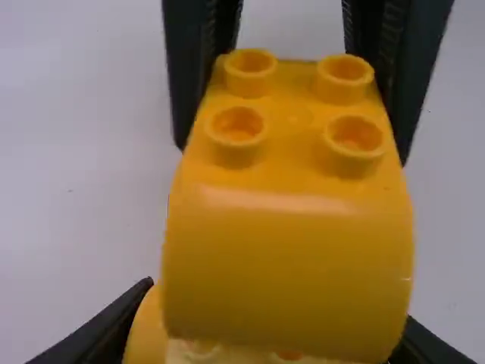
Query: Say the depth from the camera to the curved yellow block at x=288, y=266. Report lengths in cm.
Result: about 3.8 cm
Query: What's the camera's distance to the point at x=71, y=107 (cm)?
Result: about 17.1 cm
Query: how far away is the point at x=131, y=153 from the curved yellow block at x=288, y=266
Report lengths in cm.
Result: about 12.8 cm
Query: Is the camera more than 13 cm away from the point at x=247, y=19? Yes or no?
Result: yes
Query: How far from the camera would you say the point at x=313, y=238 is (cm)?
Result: about 3.8 cm
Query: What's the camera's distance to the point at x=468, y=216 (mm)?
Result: about 118 mm
